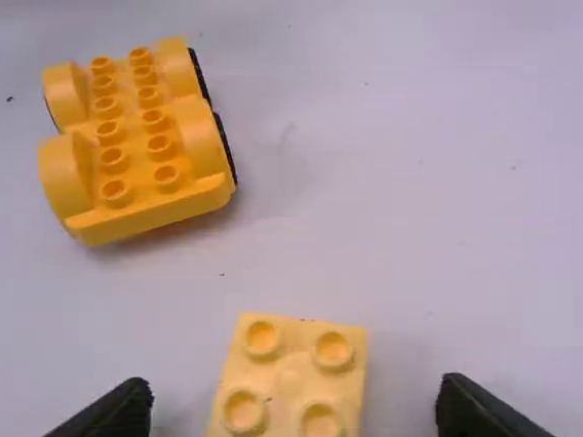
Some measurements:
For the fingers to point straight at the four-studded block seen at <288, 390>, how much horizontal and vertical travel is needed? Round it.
left: 0 cm and up: 1 cm

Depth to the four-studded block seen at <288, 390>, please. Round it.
8 cm

